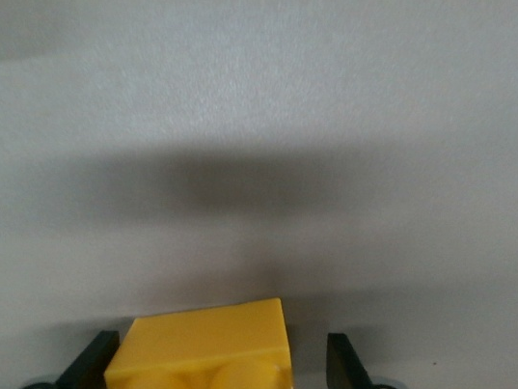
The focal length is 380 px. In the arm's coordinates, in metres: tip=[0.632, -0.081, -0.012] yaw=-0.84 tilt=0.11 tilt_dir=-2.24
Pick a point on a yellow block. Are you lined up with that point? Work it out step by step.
Yellow block: at (203, 372)
Spot straight below the gripper: (224, 342)
Error right in the picture ~ -0.006 m
Error up in the picture ~ 0.012 m (as if seen from straight overhead; perspective puts the point's pixel below the landing spot)
Picture right, in the arm's axes = (cos(yaw), sin(yaw)) = (cos(-0.84), sin(-0.84)) = (0.667, -0.745)
Picture up, in the arm's axes = (-sin(yaw), cos(yaw)) = (0.745, 0.667)
Move = error right * picture right + error up * picture up = -0.006 * (0.667, -0.745) + 0.012 * (0.745, 0.667) = (0.005, 0.012) m
Goal = tip + move = (0.632, -0.081) + (0.005, 0.012) = (0.637, -0.069) m
Length of the move = sqrt(0.005**2 + 0.012**2) = 0.013 m
Lined up (within 0.02 m)? 0.013 < 0.02, so yes
